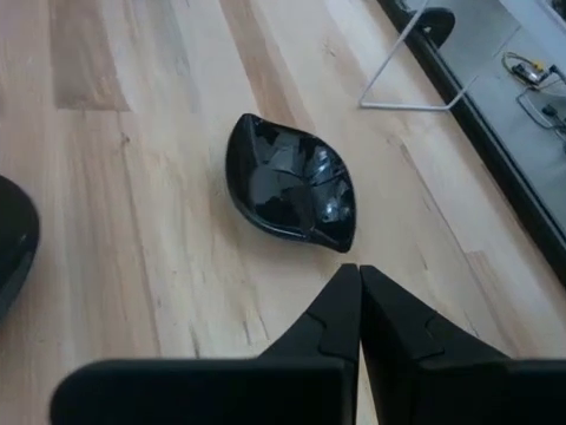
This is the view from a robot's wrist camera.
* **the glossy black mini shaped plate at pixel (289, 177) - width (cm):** 8.2
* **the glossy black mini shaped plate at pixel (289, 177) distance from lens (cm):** 24.4
